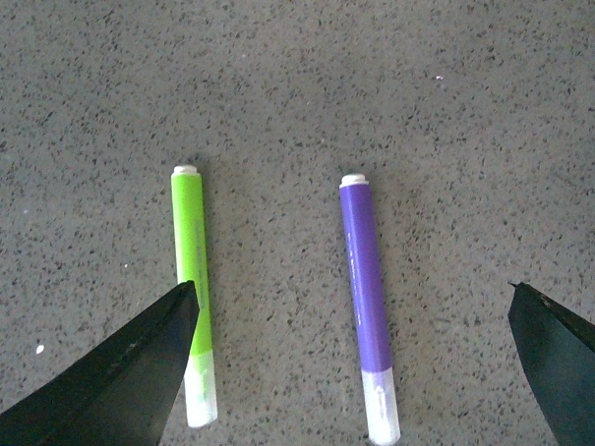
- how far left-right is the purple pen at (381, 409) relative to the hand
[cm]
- 2.2cm right.
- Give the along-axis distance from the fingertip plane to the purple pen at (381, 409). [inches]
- About 1.3in along the axis.
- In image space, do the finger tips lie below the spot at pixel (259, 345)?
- No.
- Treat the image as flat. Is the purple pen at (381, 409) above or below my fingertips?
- In the image, the purple pen at (381, 409) is below the fingertips.
